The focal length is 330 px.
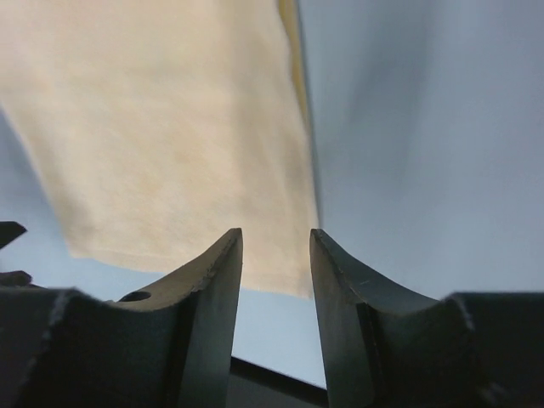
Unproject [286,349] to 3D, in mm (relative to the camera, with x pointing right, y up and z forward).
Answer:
(5, -121, 278)

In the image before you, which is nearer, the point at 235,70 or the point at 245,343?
the point at 235,70

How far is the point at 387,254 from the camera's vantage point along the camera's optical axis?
205 mm

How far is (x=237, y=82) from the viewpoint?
0.196m

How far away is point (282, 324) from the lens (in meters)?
0.267

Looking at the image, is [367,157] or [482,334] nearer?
[482,334]

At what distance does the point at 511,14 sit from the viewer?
0.450 feet

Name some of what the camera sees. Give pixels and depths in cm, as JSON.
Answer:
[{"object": "towel", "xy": [171, 127], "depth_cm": 22.8}]

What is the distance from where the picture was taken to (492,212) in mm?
171

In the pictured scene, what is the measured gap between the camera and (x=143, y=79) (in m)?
0.222

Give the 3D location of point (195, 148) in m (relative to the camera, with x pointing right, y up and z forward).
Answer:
(-0.059, 0.041, 0.227)

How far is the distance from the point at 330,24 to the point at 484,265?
0.510 feet

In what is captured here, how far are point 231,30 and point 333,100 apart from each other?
7.1 centimetres

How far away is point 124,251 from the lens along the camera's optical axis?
0.310 meters

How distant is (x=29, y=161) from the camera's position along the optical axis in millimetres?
316

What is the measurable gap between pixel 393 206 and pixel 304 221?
0.057m

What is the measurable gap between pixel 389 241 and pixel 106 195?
0.238 metres
